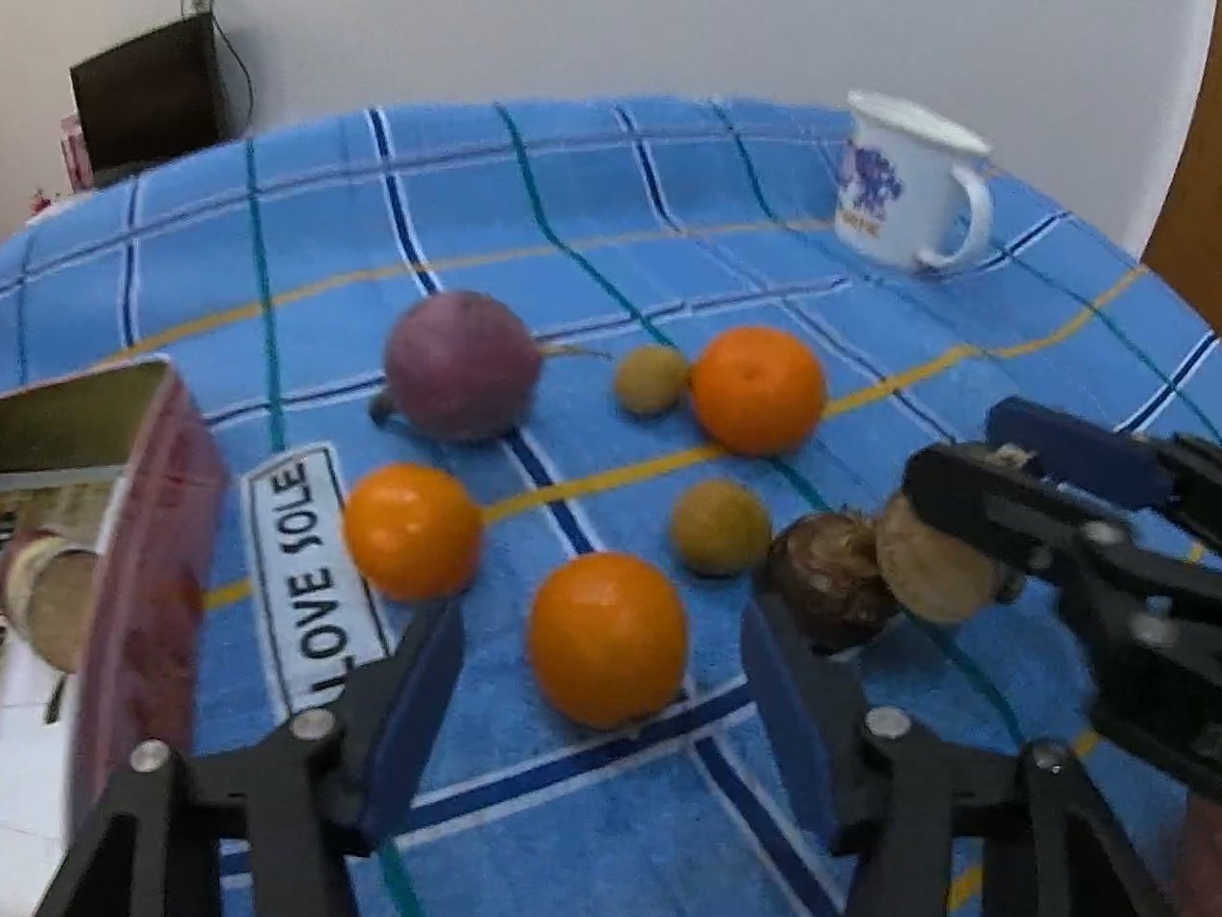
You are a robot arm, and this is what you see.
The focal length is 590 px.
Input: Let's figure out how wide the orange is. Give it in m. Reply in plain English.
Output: In reality, the orange is 0.035 meters wide.
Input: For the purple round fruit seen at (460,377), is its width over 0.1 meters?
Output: no
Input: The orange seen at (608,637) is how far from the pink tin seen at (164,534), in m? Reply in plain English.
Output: From the pink tin to the orange it is 0.120 meters.
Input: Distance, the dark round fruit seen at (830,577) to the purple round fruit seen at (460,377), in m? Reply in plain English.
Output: The distance from the dark round fruit seen at (830,577) to the purple round fruit seen at (460,377) is 0.114 meters.
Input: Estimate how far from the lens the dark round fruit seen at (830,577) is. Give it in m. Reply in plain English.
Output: In camera coordinates, the dark round fruit seen at (830,577) has a depth of 0.140 meters.
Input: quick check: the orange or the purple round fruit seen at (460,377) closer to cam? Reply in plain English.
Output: The nearer to the camera, of the orange and the purple round fruit seen at (460,377), is the orange.
